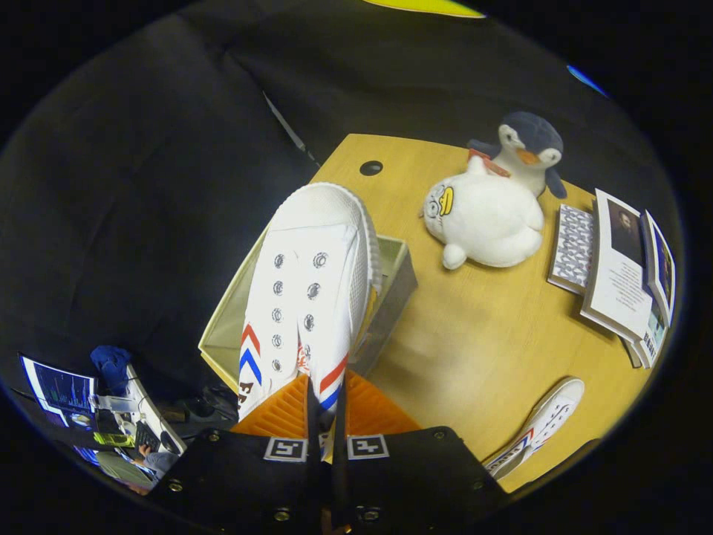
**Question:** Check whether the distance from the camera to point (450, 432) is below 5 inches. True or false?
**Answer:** True.

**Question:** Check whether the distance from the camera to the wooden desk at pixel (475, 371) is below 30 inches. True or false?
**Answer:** True.

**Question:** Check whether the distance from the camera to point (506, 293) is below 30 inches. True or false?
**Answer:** True.

